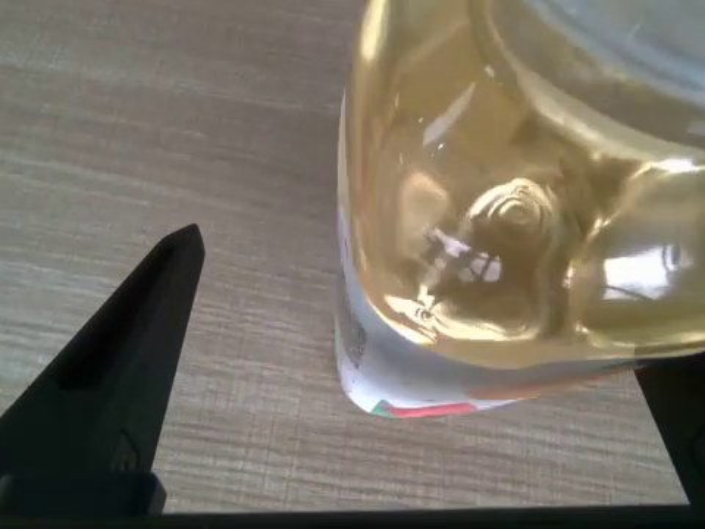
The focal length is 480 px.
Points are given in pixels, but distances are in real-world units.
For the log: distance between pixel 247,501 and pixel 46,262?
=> 11.6 centimetres
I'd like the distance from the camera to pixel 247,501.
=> 15.3 centimetres
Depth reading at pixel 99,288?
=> 17.8 centimetres
